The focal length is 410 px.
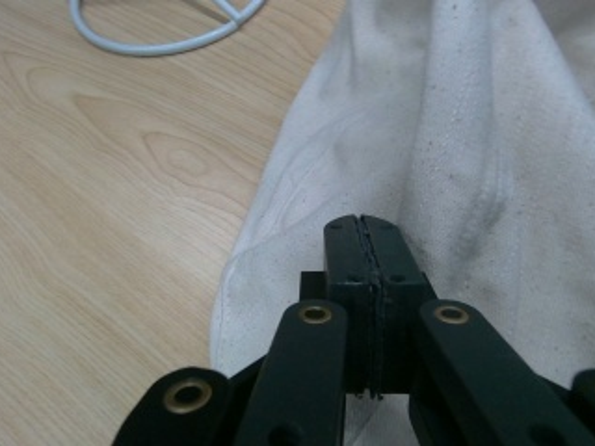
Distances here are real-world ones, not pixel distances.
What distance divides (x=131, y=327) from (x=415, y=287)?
131 mm

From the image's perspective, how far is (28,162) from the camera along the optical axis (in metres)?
0.22

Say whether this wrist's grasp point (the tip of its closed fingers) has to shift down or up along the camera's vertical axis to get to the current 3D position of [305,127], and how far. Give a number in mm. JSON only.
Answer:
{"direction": "up", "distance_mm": 52}

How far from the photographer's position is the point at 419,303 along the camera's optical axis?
78mm

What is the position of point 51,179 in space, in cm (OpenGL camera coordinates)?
(-12.3, 2.2, -21.0)

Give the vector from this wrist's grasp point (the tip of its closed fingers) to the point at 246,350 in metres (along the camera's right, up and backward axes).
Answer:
(-0.034, -0.039, -0.035)

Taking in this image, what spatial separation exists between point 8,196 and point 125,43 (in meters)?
0.11

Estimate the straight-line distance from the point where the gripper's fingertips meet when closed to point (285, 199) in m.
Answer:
0.07

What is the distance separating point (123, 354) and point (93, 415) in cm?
2.3

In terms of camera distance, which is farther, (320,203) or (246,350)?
(320,203)

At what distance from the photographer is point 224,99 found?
0.22 metres

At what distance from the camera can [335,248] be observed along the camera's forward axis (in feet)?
0.31

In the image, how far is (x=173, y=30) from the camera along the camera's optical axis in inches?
10.06

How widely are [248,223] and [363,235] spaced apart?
0.08 meters

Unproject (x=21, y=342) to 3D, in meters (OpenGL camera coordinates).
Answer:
(-0.112, -0.049, -0.170)

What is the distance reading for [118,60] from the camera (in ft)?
0.81

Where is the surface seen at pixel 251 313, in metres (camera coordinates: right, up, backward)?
(-0.017, -0.034, -0.155)

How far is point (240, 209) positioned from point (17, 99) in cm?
15.9

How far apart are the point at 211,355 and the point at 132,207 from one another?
0.09 metres

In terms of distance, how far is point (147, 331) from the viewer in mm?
166

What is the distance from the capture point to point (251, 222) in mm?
180

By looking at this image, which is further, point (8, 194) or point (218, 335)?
point (8, 194)

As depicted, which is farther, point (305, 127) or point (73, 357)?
point (305, 127)

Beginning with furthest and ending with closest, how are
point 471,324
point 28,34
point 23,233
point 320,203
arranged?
point 28,34 > point 23,233 > point 320,203 > point 471,324

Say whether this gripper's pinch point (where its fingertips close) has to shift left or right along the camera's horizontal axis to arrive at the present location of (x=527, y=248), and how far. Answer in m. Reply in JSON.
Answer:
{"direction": "right", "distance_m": 0.071}

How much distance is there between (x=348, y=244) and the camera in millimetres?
95

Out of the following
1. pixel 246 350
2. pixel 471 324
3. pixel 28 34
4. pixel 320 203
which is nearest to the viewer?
pixel 471 324
